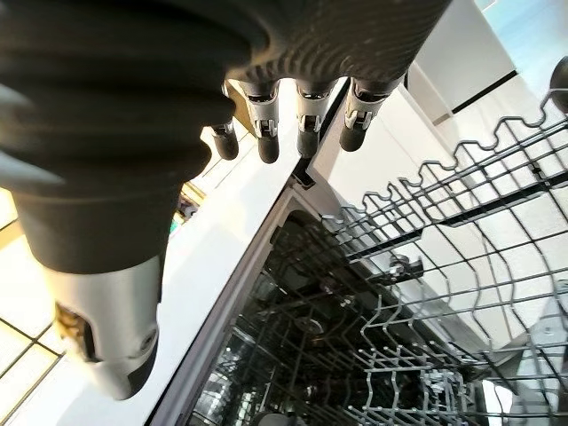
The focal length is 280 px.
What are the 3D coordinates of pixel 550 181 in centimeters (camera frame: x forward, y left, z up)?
(25.0, -25.2, 4.1)

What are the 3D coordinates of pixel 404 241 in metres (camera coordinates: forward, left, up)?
(0.364, -0.173, -0.020)

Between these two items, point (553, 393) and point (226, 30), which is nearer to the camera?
point (226, 30)

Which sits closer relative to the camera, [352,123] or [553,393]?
[352,123]

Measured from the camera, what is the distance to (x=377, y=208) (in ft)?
1.14

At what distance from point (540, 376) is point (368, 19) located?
1.088 feet

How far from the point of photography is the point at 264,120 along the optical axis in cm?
15.9

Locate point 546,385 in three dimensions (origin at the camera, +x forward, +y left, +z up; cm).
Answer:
(24.9, -25.0, -14.4)

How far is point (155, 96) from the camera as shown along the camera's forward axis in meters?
0.05

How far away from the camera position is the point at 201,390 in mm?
218

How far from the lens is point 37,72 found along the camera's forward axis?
3.9 cm

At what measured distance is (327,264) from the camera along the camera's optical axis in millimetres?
463

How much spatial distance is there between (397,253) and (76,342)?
1.427ft

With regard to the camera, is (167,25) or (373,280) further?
(373,280)

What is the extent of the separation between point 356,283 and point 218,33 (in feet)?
1.54

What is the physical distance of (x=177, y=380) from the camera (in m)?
0.21

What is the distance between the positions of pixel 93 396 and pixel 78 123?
15.6 cm

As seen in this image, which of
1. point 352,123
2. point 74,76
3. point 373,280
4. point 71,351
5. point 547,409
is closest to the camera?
point 74,76

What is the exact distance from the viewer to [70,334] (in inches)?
2.46

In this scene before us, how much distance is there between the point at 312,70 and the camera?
0.273ft

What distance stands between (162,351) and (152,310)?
12.6 centimetres

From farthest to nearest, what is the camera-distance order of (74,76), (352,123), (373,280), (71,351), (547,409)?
1. (373,280)
2. (547,409)
3. (352,123)
4. (71,351)
5. (74,76)

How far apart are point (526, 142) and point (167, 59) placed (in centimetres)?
34.2
